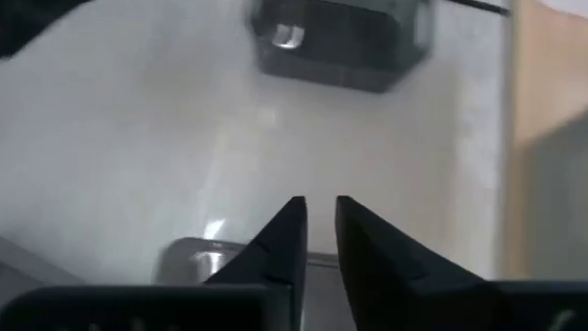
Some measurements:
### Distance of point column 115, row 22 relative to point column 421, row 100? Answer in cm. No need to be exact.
Roughly 39 cm.

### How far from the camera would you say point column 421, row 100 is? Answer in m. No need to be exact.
It's about 0.44 m away.

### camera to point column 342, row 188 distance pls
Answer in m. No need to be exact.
The depth is 0.39 m.

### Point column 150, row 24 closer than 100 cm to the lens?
Yes

